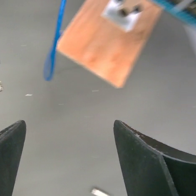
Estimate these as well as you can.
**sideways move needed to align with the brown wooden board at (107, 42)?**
right: 4.1 in

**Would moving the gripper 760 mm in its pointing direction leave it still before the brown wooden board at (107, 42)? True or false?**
false

